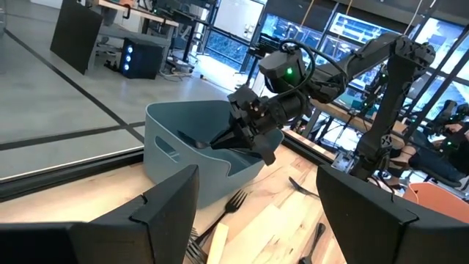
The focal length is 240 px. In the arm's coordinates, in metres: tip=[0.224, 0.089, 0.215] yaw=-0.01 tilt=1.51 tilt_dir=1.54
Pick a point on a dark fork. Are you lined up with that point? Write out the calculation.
Dark fork: pixel (235, 202)
Spot straight below the gripper: below the picture
Gap right in the picture ≈ 0.070 m
Gap up in the picture ≈ 0.258 m
Picture right, in the arm's axes = (cos(yaw), sin(yaw)) = (cos(-0.01), sin(-0.01)) = (1.000, -0.010)
Picture up, in the arm's axes = (-sin(yaw), cos(yaw)) = (0.010, 1.000)
Move = gap right · picture right + gap up · picture up = 0.070 · (1.000, -0.010) + 0.258 · (0.010, 1.000) = (0.073, 0.257) m
Goal = tip + move = (0.224, 0.089) + (0.073, 0.257) = (0.297, 0.346) m
Distance to move = √(0.073² + 0.257²) = 0.267 m
Lined up (within 0.02 m)? 0.267 ≥ 0.02, so no
